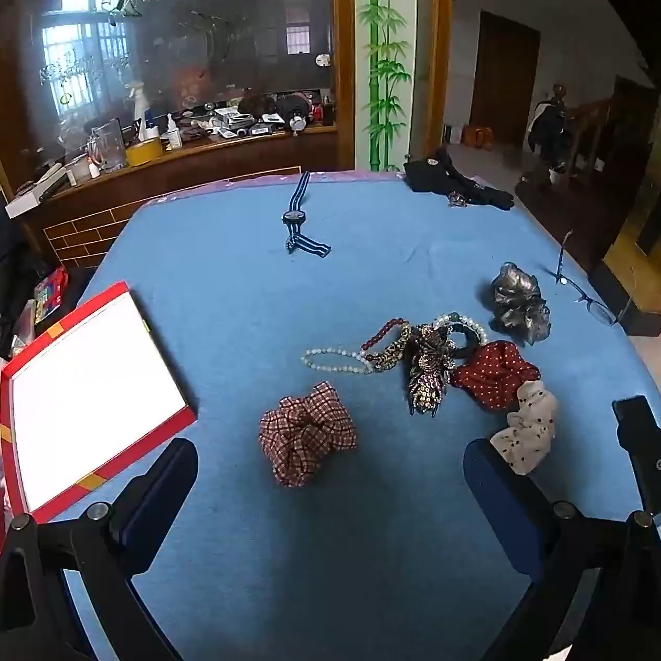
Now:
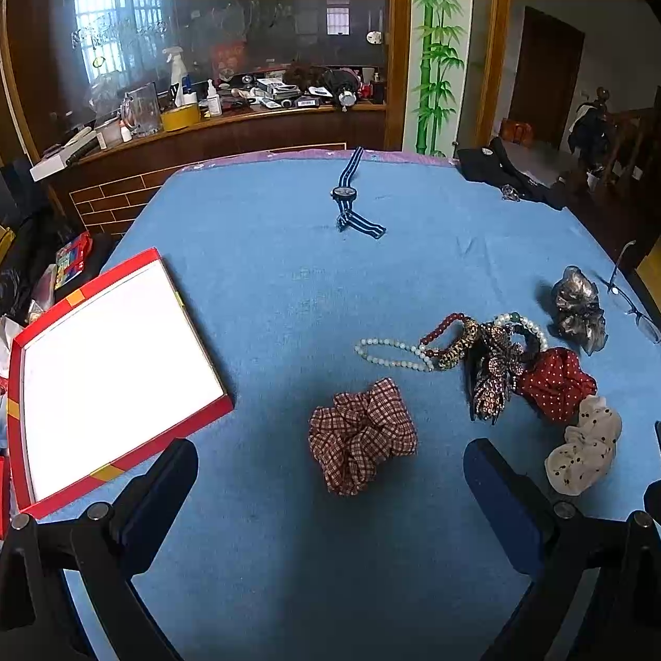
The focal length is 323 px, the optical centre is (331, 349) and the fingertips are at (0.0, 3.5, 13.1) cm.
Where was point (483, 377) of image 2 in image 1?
[416, 374]
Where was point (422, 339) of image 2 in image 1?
[363, 345]
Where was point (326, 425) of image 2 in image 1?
[273, 426]
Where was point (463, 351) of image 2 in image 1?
[397, 352]
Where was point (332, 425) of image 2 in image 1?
[278, 426]
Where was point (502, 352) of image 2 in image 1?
[433, 349]
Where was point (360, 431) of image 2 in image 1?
[301, 429]
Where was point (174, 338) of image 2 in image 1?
[143, 360]
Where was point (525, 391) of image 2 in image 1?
[462, 383]
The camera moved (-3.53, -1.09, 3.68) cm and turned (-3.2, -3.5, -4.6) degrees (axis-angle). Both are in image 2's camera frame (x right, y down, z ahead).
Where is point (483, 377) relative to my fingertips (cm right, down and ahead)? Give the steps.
In image 1: (416, 374)
Lens distortion: too large to triangulate
Depth by eye ≈ 26.3 cm
Right of the camera ≈ 13.5 cm
Down from the camera ≈ 2.6 cm
From the fingertips = (right, down, depth) − fingertips = (13.5, 2.6, 26.3) − (0.0, 3.5, 13.1) = (13.5, -0.9, 13.2) cm
Would the fingertips close on that exact spot? no
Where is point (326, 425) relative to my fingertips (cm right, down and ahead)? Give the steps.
In image 1: (273, 426)
Lens distortion: too large to triangulate
Depth by eye ≈ 24.5 cm
Right of the camera = (x − centre x) × depth ÷ focal length = (326 − 331) × 24.5 ÷ 323 = -0.4 cm
Down from the camera = (y − centre y) × depth ÷ focal length = (425 − 349) × 24.5 ÷ 323 = 5.8 cm
From the fingertips = (right, down, depth) − fingertips = (-0.4, 5.8, 24.5) − (0.0, 3.5, 13.1) = (-0.4, 2.3, 11.4) cm
Would the fingertips close on that exact spot? no
